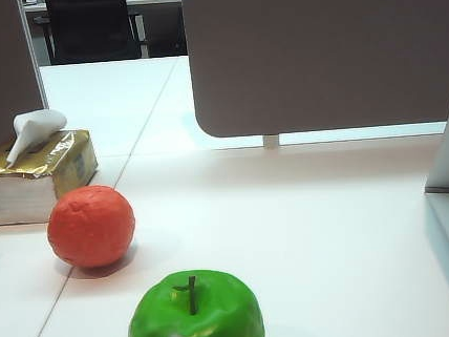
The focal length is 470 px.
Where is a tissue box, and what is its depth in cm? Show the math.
Location: (28, 175)
Edges: (23, 154), (40, 223)
Apparent span = sqrt((40 - 23)**2 + (223 - 154)**2) = 71 px
True span ~ 7.6 cm
Depth = focal length * true span / apparent span = 470 * 7.6 / 71 = 50.3 cm
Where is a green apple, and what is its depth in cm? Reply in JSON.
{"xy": [198, 332], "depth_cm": 24.7}
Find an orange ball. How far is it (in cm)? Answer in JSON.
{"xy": [92, 226], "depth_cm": 38.9}
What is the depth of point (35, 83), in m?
0.614
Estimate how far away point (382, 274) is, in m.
0.391
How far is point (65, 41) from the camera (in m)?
3.015
